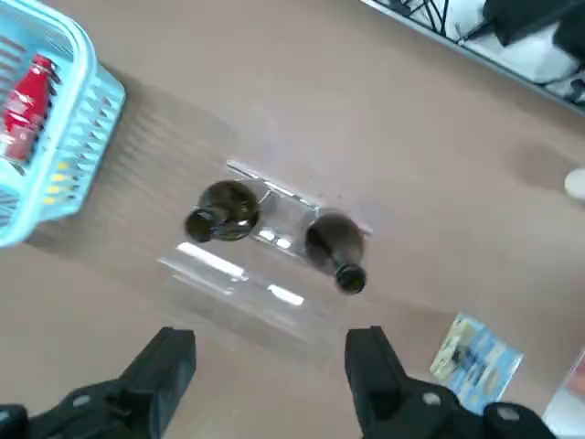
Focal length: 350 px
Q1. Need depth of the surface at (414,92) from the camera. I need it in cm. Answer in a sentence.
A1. The depth of the surface at (414,92) is 62.0 cm.

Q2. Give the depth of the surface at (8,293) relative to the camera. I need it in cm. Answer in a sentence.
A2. Measured from the camera, the surface at (8,293) is 65.0 cm away.

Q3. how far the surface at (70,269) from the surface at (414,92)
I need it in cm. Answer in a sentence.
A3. The actual distance between the surface at (70,269) and the surface at (414,92) is close to 69.9 cm.

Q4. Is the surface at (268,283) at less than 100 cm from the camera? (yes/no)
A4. yes

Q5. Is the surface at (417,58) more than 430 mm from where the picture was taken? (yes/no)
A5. yes

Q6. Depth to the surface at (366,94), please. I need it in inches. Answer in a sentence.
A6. From where the picture was taken, the surface at (366,94) is about 24.4 in away.

